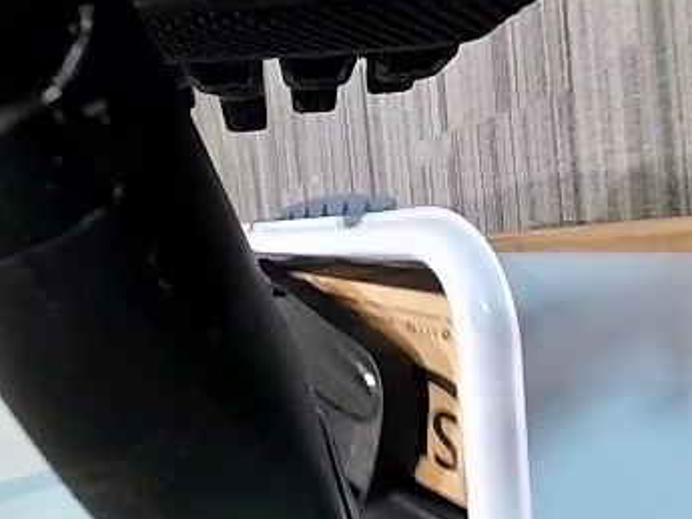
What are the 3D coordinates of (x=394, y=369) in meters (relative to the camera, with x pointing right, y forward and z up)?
(0.033, 0.425, -0.077)

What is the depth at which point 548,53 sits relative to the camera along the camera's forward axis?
82.8 cm

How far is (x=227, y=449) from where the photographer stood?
74 mm

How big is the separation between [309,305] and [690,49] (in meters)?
0.507

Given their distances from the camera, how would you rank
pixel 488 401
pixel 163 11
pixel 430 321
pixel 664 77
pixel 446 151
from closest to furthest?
pixel 163 11 → pixel 488 401 → pixel 430 321 → pixel 664 77 → pixel 446 151

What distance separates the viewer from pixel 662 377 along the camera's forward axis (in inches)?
17.26

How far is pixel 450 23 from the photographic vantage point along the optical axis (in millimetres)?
78

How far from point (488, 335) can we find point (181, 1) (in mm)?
283

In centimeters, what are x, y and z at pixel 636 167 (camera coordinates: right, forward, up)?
(33.1, 75.3, 10.6)

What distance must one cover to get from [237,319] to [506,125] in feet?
2.875

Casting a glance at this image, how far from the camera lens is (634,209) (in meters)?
0.757

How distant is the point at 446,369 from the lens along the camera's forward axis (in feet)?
1.362

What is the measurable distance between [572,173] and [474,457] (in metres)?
0.578

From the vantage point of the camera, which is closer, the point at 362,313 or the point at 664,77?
the point at 362,313

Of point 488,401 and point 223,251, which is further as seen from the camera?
point 488,401

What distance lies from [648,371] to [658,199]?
1.208 feet

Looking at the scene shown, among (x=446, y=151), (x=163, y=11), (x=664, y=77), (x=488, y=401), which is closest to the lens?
(x=163, y=11)

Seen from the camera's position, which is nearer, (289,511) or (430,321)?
(289,511)

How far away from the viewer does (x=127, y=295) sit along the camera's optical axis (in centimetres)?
6.0

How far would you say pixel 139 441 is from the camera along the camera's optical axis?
68 millimetres

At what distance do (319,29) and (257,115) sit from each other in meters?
0.071

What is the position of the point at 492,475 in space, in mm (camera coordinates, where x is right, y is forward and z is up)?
(76, 329, -114)

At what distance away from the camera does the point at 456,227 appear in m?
0.341
